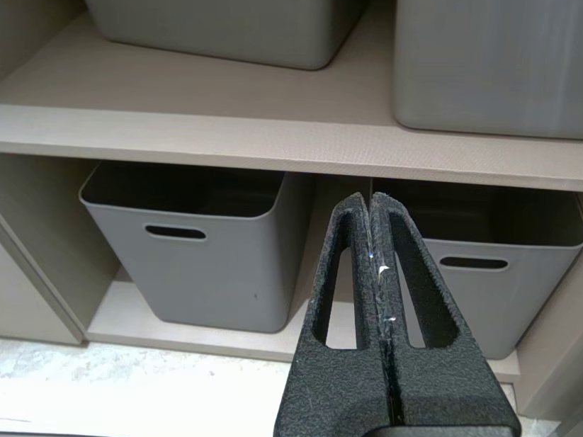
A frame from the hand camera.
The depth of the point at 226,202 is 89.7cm.
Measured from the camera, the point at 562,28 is 35.9cm away.
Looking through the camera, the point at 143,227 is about 59.6cm away.
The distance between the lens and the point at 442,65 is 40.5cm.
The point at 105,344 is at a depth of 82.2cm.
